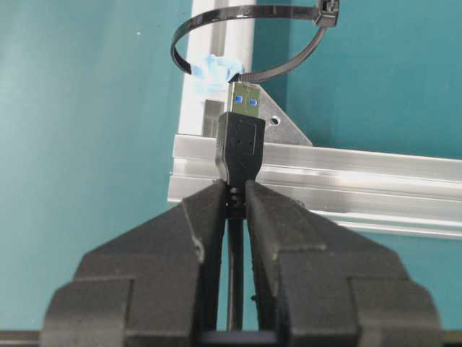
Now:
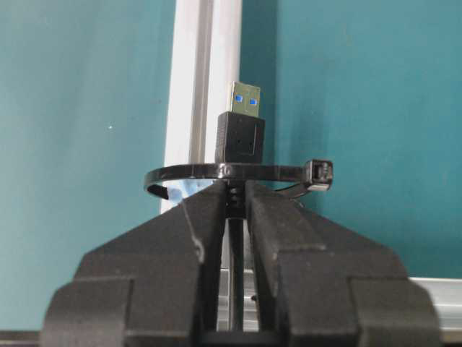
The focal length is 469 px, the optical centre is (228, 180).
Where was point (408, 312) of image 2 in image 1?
on the gripper
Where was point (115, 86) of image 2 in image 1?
out of view
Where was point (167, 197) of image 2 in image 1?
[191, 72]
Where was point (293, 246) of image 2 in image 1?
on the gripper
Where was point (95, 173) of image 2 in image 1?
[124, 72]
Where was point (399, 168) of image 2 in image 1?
[404, 79]
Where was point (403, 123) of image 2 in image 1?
[408, 41]
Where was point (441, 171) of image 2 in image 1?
[443, 83]
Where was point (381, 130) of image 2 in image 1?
[387, 45]
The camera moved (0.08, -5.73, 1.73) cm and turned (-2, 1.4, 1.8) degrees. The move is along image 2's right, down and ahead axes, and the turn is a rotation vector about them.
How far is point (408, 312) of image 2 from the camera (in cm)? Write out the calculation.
Match in image 1: it moves with the camera, so can't triangulate
Estimated depth ~ 6.5 cm
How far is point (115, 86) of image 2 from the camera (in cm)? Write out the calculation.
Match in image 1: out of view, so can't triangulate
Estimated depth ~ 22.7 cm
